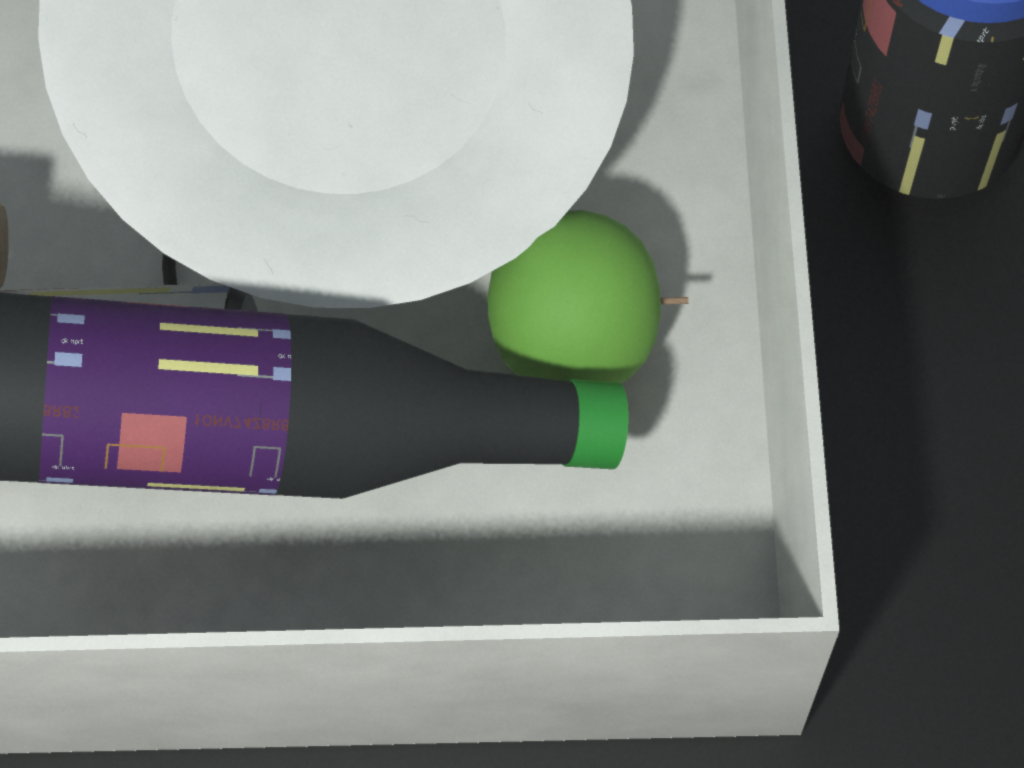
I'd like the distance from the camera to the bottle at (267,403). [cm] Measured from the camera, the bottle at (267,403) is 60.7 cm away.
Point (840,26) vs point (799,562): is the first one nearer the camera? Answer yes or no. no
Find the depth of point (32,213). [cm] By my estimate, point (32,213) is 76.7 cm from the camera.
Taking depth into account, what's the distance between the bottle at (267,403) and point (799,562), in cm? distance from the bottle at (267,403) to point (799,562) is roughly 17.7 cm
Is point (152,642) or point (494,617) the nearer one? Checking point (152,642) against point (494,617), the one with less depth is point (152,642).
